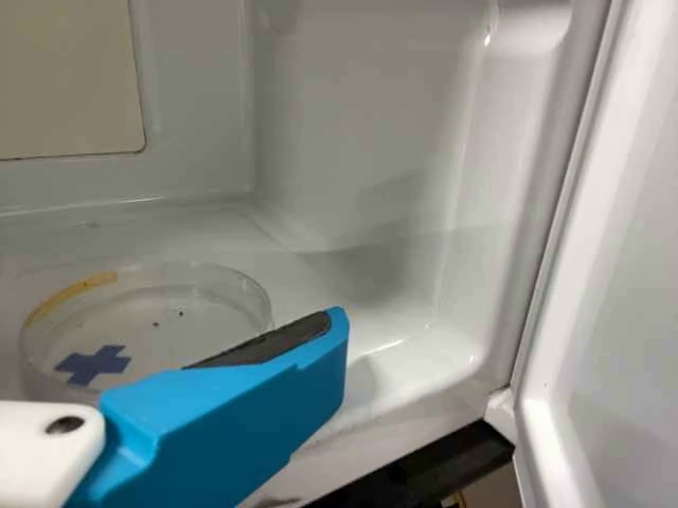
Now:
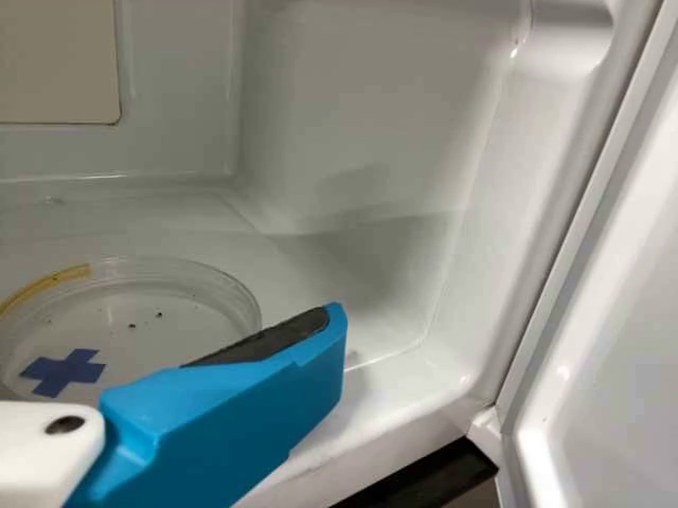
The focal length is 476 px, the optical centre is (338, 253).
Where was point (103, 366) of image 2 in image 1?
[129, 360]
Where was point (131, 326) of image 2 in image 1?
[155, 324]
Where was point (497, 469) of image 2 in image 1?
[514, 447]
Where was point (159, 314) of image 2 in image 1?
[180, 313]
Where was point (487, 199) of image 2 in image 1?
[477, 181]
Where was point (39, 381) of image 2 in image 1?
[72, 373]
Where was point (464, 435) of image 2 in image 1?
[481, 417]
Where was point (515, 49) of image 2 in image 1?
[488, 36]
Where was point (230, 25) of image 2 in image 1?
[239, 52]
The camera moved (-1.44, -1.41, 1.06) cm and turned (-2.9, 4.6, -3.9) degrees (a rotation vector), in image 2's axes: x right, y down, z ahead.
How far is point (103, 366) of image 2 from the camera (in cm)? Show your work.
Match in image 1: (129, 360)
Lens distortion: small
Without the rotation = (129, 360) rotated by (2.9, -4.6, 3.9) degrees = (78, 323)
Parallax in y = 323 - 366 = -43 px
Pixels from centre = 323 - 253 = 70 px
Depth = (focal length * move down - pixels from centre * move ahead) / parallax = (476 * (-1.41) - 70 * 1.06) / (-43) = (-671.16 - 74.2) / (-43) = -745.36 / (-43) = 17.3 cm
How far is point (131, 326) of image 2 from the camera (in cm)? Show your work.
Match in image 1: (155, 324)
Lens distortion: small
Without the rotation = (155, 324) rotated by (2.9, -4.6, 3.9) degrees = (107, 287)
Parallax in y = 287 - 326 = -39 px
Pixels from centre = 287 - 253 = 34 px
Depth = (focal length * move down - pixels from centre * move ahead) / parallax = (476 * (-1.41) - 34 * 1.06) / (-39) = (-671.16 - 36.04) / (-39) = -707.2 / (-39) = 18.1 cm
